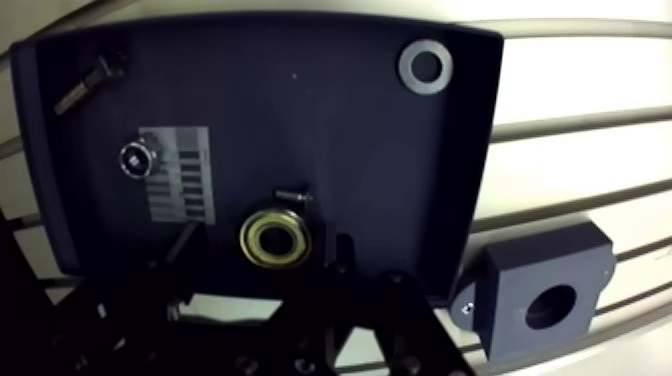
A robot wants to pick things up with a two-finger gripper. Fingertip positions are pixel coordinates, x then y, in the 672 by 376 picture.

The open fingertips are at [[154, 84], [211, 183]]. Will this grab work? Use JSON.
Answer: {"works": false, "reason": "misses"}

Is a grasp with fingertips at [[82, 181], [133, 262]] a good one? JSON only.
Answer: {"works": false, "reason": "misses"}

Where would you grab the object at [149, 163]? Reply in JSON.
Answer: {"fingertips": [[120, 121], [170, 188]]}

